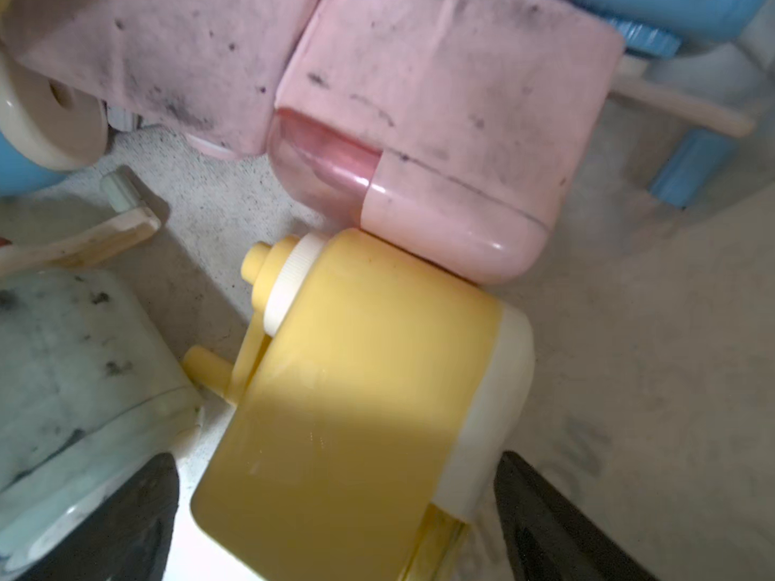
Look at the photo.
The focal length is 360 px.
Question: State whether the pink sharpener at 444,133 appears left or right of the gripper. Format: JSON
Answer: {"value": "right"}

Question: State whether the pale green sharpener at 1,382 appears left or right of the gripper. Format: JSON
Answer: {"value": "left"}

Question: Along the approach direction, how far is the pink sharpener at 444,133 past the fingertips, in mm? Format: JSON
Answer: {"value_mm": 25}

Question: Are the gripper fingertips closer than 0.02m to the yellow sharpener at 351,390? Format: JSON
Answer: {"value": false}

